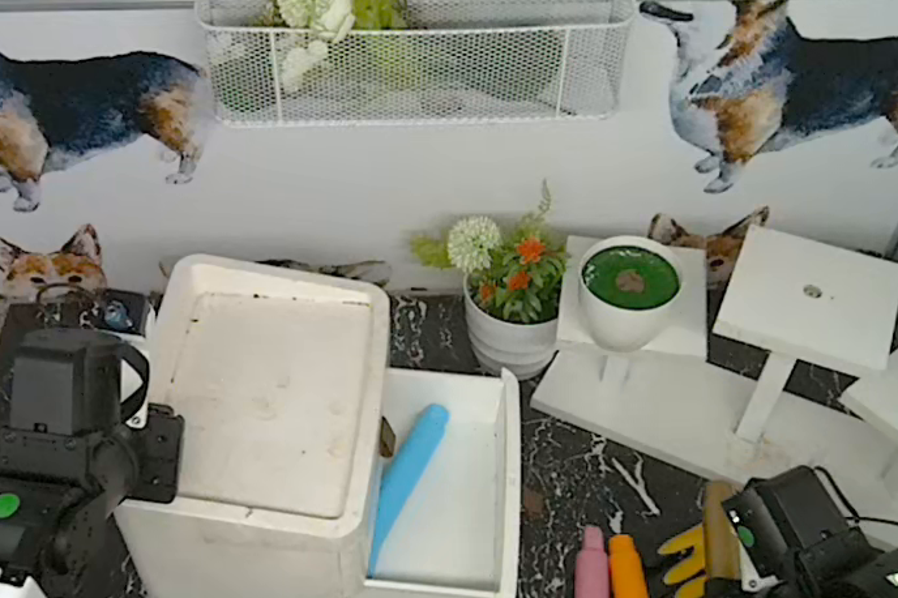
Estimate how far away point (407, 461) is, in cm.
94.8
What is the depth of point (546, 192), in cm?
108.4
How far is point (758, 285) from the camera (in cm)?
92.7
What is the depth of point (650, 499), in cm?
104.7
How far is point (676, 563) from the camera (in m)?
0.983
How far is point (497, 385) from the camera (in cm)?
97.1
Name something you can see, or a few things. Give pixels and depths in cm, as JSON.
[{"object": "white cup green inside", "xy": [628, 287], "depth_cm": 92.5}, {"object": "green fern with white flower", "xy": [316, 7], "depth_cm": 83.5}]
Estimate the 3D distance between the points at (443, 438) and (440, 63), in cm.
36.3
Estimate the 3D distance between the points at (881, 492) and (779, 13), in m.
0.510
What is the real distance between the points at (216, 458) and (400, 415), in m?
0.261
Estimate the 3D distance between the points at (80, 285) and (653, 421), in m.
0.739
